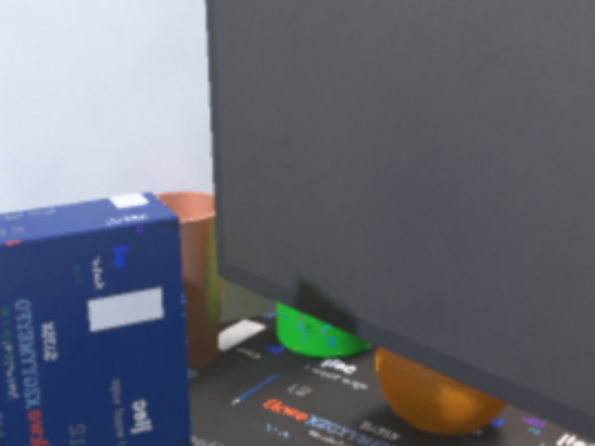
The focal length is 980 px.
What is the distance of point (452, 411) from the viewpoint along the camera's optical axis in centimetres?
54.6

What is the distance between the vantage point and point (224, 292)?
725 millimetres

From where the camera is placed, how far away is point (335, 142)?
46.7 centimetres

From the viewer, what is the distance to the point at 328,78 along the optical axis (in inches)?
18.12

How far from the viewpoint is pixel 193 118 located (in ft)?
2.217

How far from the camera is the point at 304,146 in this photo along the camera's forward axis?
485mm

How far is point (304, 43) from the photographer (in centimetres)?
46.7

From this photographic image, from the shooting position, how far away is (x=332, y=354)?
2.177ft

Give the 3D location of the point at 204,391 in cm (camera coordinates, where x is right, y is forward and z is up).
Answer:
(-6.0, 63.3, -10.8)

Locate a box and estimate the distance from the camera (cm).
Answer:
[78,400], 41.5 cm

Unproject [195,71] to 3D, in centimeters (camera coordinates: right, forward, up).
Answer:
(-7.0, 66.6, 10.4)

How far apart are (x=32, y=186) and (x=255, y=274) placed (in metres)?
0.198
